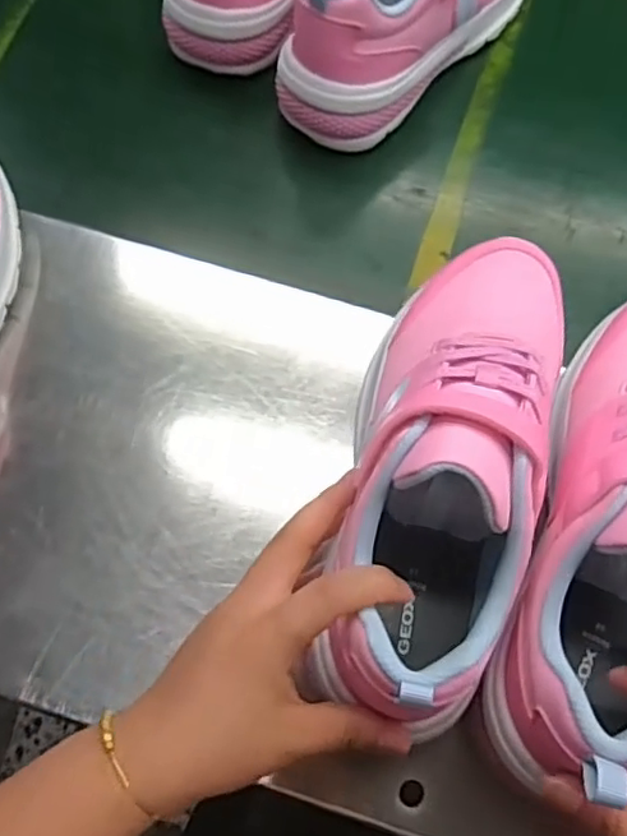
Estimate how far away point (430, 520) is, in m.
0.31
